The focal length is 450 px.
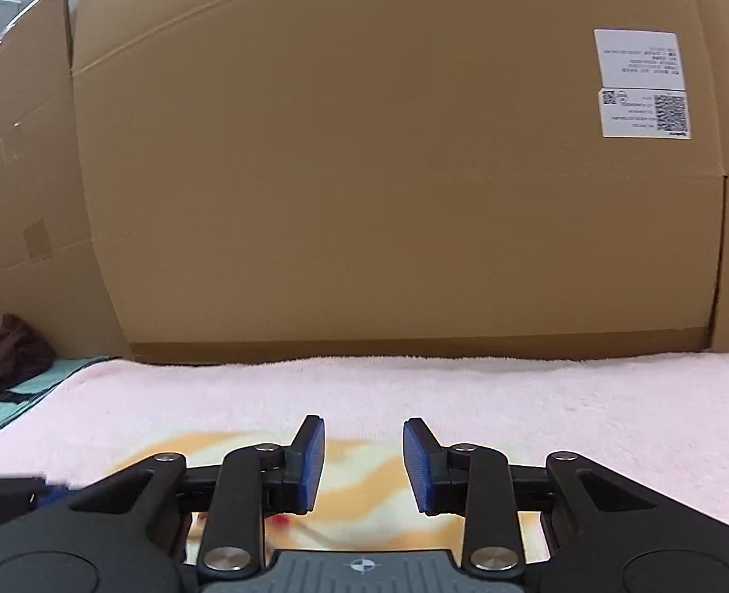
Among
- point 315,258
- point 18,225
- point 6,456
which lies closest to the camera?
point 6,456

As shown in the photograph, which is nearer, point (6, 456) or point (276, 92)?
point (6, 456)

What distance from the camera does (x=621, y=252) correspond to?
0.328 m

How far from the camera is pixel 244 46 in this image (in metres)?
0.352

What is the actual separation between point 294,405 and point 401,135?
220 millimetres

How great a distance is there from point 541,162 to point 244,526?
13.12 inches

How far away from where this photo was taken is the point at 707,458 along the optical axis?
0.525 feet

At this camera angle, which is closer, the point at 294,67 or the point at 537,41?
the point at 537,41

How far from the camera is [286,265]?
0.410 m

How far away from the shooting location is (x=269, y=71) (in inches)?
13.98

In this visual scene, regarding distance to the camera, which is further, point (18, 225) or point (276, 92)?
point (18, 225)

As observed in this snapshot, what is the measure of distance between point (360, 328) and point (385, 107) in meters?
0.193

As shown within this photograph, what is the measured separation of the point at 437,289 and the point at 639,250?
0.175m

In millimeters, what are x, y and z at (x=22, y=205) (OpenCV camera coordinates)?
(-477, -134, 501)

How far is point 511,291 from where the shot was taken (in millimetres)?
364

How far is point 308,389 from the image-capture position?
1.066ft

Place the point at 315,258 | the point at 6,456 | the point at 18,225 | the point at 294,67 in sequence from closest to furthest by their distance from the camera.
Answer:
the point at 6,456
the point at 294,67
the point at 315,258
the point at 18,225

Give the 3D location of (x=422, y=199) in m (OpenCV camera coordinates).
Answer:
(0.046, -0.078, 0.359)

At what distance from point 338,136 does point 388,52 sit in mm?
82

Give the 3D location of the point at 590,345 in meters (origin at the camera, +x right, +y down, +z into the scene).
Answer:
(0.194, 0.040, 0.357)

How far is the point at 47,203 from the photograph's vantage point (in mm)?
487

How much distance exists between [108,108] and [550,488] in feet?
1.673

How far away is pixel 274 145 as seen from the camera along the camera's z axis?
37.6 centimetres
